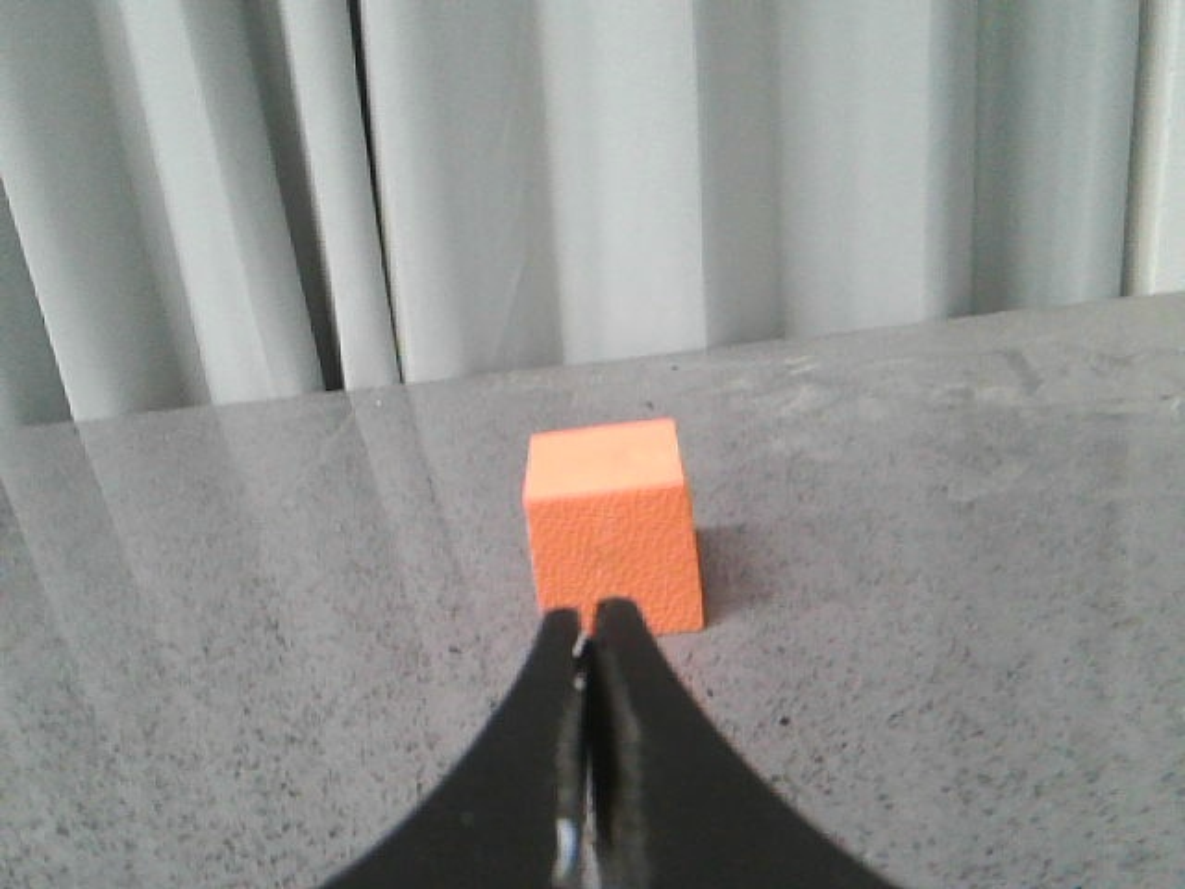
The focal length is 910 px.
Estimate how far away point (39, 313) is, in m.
0.705
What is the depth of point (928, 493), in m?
0.412
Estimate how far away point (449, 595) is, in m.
0.381
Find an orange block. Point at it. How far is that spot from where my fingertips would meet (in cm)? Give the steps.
Where the fingertips would meet: at (609, 673), depth ≈ 11.7 cm
Orange block: at (606, 499), depth ≈ 31.4 cm
Forward = object depth - fingertip depth = 31.4 - 11.7 = 19.7 cm
Right of the fingertips ≈ 0.4 cm
Down from the fingertips ≈ -0.6 cm
Total distance = √(forward² + right² + down²) = √(19.7² + 0.4² + (-0.6)²) = 19.7 cm
